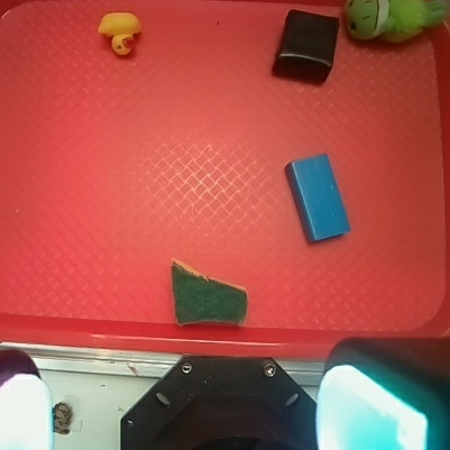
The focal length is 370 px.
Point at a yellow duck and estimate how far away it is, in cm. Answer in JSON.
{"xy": [121, 33], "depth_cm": 29.7}
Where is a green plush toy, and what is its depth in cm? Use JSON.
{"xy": [388, 15], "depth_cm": 28.2}
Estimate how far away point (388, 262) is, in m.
0.288
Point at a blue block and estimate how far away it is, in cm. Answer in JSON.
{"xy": [319, 195], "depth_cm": 28.4}
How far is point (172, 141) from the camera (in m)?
0.303
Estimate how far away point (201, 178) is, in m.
0.299
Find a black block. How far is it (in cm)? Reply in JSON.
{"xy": [304, 46], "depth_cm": 28.7}
